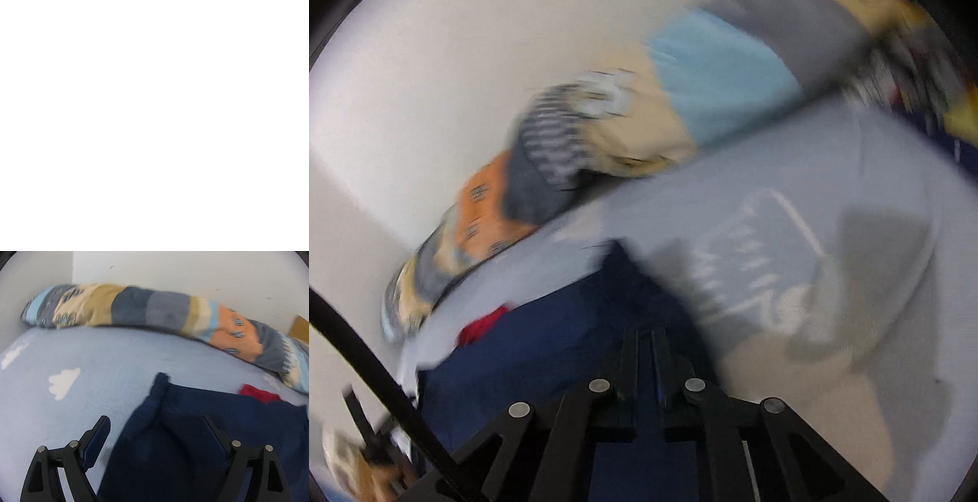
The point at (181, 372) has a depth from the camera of 25.6 cm.
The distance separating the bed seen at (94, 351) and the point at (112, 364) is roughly 7.2 cm.
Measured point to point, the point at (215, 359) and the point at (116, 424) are 28.5 cm apart.
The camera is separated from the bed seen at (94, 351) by 27.8 cm.
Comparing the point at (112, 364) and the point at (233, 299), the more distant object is the point at (233, 299).
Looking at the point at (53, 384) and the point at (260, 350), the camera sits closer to the point at (53, 384).
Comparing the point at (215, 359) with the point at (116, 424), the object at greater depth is the point at (215, 359).
